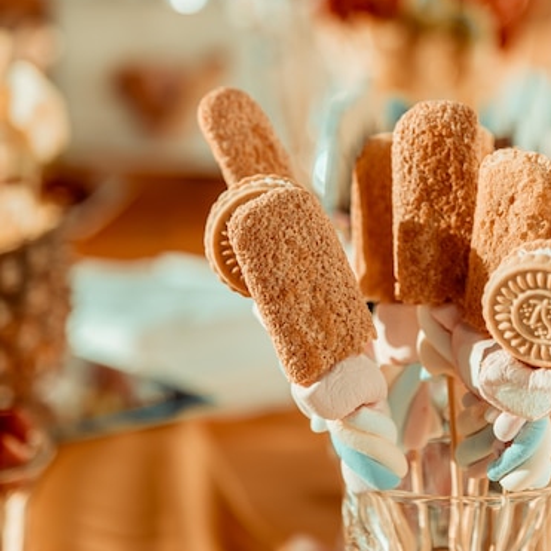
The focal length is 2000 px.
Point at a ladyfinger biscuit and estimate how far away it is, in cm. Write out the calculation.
Pixel: (434, 199)
Edge pixels: (428, 303), (440, 101)
Apparent size = √((440 - 428)² + (303 - 101)²) = 202 px
Physical size ≈ 7.1 cm
Depth = focal length · physical size / apparent size = 2000 · 7.1 / 202 = 70.3 cm
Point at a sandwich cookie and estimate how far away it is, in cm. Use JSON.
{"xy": [548, 303], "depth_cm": 63.3}
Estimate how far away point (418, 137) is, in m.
0.69
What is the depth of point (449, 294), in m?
0.71
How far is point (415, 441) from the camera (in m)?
0.70
